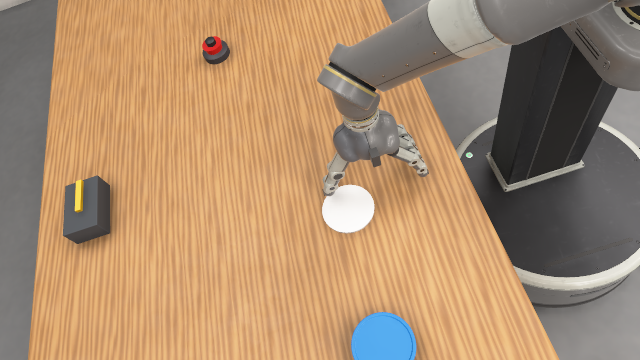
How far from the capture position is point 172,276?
3.140 feet

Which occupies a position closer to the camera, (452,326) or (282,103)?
(452,326)

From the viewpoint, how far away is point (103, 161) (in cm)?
115.0

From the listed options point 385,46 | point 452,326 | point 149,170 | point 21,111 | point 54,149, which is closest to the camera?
point 385,46

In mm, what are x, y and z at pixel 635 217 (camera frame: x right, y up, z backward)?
(865, -103, -1290)

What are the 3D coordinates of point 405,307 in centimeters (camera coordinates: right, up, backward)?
(15.1, -22.5, -83.1)

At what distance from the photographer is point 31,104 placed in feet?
8.053

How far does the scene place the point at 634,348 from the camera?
4.483 feet

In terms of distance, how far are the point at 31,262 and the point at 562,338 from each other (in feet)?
6.604

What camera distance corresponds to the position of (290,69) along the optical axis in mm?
1170

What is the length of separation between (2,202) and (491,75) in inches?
88.20

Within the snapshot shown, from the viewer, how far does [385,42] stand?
22.20 inches

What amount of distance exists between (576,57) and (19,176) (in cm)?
232.4

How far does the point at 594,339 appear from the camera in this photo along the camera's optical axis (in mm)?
1399

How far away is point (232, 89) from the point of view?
1.178m

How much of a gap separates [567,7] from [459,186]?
54.6 cm

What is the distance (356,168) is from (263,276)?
0.292 m

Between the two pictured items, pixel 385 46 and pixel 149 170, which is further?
pixel 149 170

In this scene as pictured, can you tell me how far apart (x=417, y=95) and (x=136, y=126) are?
69.5cm

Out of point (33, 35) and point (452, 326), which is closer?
point (452, 326)

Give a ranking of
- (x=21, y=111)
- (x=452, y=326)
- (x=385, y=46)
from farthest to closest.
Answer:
(x=21, y=111) > (x=452, y=326) > (x=385, y=46)

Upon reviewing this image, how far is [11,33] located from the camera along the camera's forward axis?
9.218 ft

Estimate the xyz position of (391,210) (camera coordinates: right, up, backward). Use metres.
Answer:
(0.141, -0.060, -0.928)
